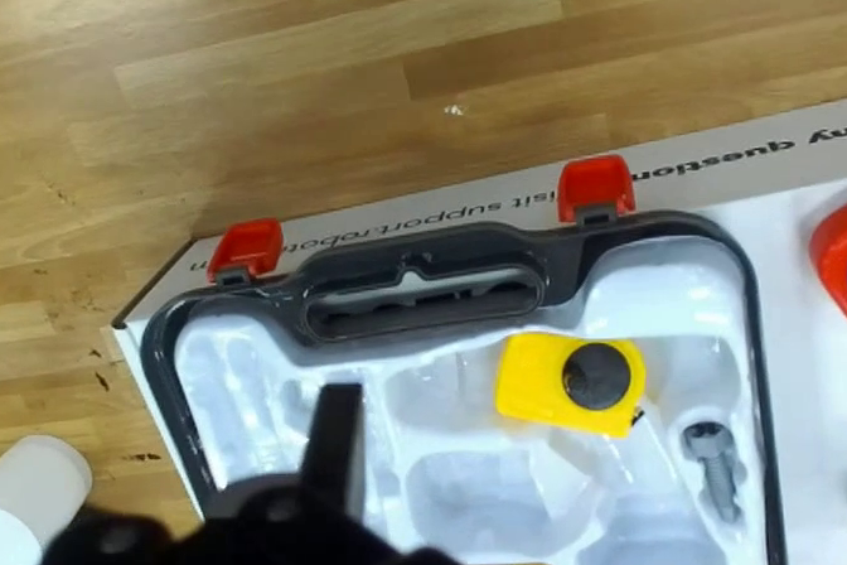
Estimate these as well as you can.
- Can I get the width of the yellow toy at (567, 378)? Report lengths in millimetres.
= 41
- I'm curious how long the yellow toy at (567, 378) is. Report lengths in millimetres.
= 64
- For this image, determine the depth of the yellow toy at (567, 378). Report lengths in millimetres.
= 408
